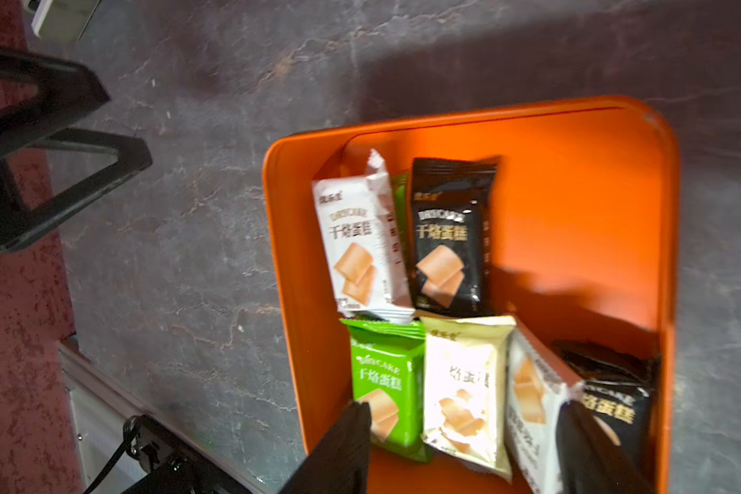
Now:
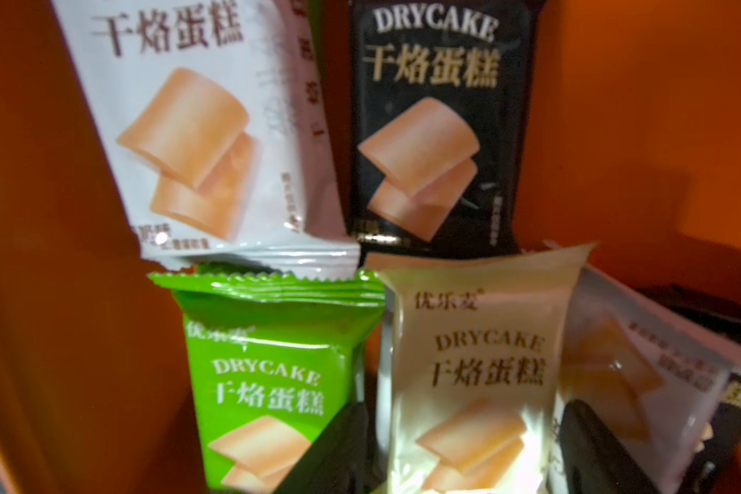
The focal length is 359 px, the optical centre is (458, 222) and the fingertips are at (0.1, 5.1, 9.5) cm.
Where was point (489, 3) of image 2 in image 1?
[461, 207]
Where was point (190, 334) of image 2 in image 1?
[352, 344]
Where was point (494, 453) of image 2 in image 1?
[470, 423]
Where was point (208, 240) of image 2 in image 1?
[359, 305]
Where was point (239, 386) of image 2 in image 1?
[368, 371]
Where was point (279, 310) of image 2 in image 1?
[385, 337]
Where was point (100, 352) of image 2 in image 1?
[322, 348]
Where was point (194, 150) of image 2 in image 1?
[356, 270]
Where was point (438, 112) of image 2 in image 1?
[445, 251]
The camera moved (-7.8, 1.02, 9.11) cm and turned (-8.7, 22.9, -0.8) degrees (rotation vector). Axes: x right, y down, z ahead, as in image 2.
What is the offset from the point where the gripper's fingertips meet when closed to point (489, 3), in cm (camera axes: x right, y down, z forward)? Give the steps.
In image 1: (461, 207)
Lens distortion: small
Without the rotation = (461, 207) rotated by (8.7, -22.9, 0.8) degrees = (309, 146)
Shift in x = 309 - 489 = -180 px
Pixels from centre = 309 - 458 = -149 px
Depth = (focal length * move right - pixels from centre * move ahead) / shift = (359 * (-7.8) - (-149) * 9.11) / (-180) = (-2800.2 - (-1357.39)) / (-180) = -1442.81 / (-180) = 8.0 cm
Right of the camera ~ 0.7 cm
Down from the camera ~ -4.5 cm
Offset = (right, down, depth) - fingertips = (0.7, -4.5, 8.0) - (0.1, 5.1, 9.5) = (0.6, -9.6, -1.5) cm
Would the fingertips close on that exact spot? no
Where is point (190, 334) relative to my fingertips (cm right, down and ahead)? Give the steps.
In image 1: (352, 344)
Lens distortion: small, but non-square pixels can throw off triangulation
Estimated depth ~ 9.2 cm
Right of the camera ~ -6.9 cm
Down from the camera ~ 2.7 cm
Offset = (right, down, depth) - fingertips = (-6.9, 2.7, 9.2) - (0.1, 5.1, 9.5) = (-7.0, -2.4, -0.3) cm
Would the fingertips close on that exact spot? no
